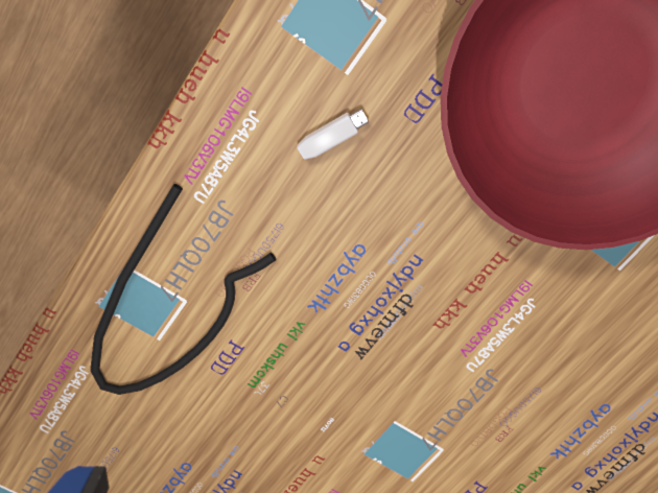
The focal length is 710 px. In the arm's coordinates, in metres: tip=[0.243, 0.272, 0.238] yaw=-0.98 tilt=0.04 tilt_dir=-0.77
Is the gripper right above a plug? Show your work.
Plug: pixel (332, 134)
Spot straight below the gripper: (352, 90)
Gap right in the image ≈ -0.010 m
Gap up in the image ≈ -0.021 m
Image right, in the arm's axes = (cos(yaw), sin(yaw)) = (cos(-0.98), sin(-0.98)) = (0.557, -0.830)
Image up, in the arm's axes = (-sin(yaw), cos(yaw)) = (0.830, 0.557)
Move = gap right × image right + gap up × image up = -0.010 × (0.557, -0.830) + (-0.021) × (0.830, 0.557) = (-0.023, -0.003) m
Target = tip + move = (0.243, 0.272) + (-0.023, -0.003) = (0.220, 0.269) m
Length of the move = √((-0.023)² + (-0.003)²) = 0.023 m
Lined up (within 0.02 m)? 0.023 ≥ 0.02, so no
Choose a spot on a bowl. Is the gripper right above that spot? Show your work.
Bowl: pixel (605, 112)
Spot straight below the gripper: (352, 90)
Gap right in the image ≈ 0.128 m
Gap up in the image ≈ -0.010 m
Image right, in the arm's axes = (cos(yaw), sin(yaw)) = (cos(-0.98), sin(-0.98)) = (0.557, -0.830)
Image up, in the arm's axes = (-sin(yaw), cos(yaw)) = (0.830, 0.557)
Move = gap right × image right + gap up × image up = 0.128 × (0.557, -0.830) + (-0.010) × (0.830, 0.557) = (0.063, -0.112) m
Target = tip + move = (0.243, 0.272) + (0.063, -0.112) = (0.306, 0.160) m
Length of the move = √(0.063² + (-0.112)²) = 0.129 m
Lined up (within 0.02 m)? 0.129 ≥ 0.02, so no
